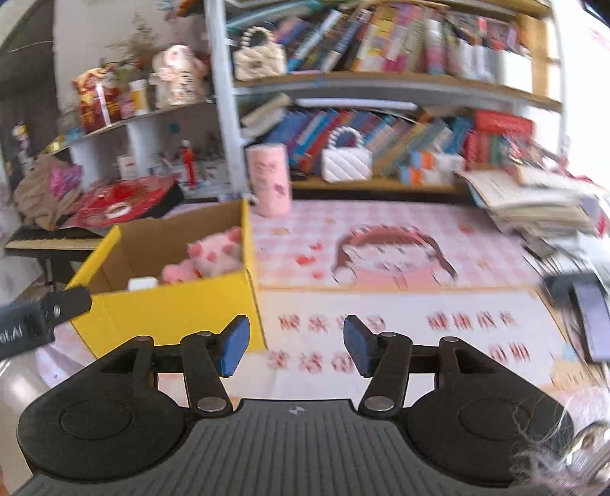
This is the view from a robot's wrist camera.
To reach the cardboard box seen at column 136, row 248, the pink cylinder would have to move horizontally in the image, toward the left.
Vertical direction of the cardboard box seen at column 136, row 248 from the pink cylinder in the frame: down
